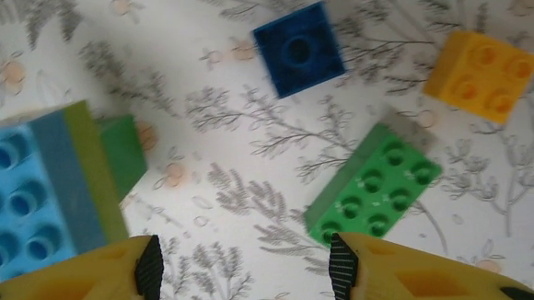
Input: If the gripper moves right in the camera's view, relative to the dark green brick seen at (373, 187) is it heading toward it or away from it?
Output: toward it
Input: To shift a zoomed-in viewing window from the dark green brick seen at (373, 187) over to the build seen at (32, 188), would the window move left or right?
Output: left
